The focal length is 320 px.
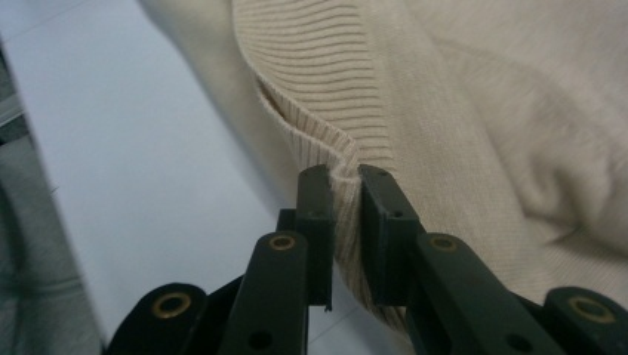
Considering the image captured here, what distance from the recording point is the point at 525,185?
0.569 feet

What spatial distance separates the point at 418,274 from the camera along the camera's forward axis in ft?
0.23

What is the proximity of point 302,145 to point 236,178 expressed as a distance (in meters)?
0.06

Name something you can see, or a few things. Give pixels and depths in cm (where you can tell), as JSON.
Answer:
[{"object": "garment", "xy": [480, 111]}, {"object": "ribbed hem", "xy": [344, 184], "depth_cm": 10.4}]

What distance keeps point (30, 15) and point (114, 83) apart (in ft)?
0.37

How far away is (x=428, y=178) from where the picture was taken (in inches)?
6.34

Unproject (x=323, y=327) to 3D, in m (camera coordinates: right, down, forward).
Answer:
(0.005, 0.073, 0.155)

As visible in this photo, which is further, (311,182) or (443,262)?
(311,182)

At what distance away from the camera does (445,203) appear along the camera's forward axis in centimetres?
15.8

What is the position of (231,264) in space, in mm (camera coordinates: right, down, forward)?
(-42, 44, 164)

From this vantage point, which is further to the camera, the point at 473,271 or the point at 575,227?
the point at 575,227

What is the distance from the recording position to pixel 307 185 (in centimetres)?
9.7

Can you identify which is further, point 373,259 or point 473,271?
point 373,259

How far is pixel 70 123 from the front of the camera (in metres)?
0.21

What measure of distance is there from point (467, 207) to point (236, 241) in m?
0.12

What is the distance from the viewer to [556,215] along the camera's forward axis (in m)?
0.17

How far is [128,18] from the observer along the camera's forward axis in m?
0.24

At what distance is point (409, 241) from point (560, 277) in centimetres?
14.1
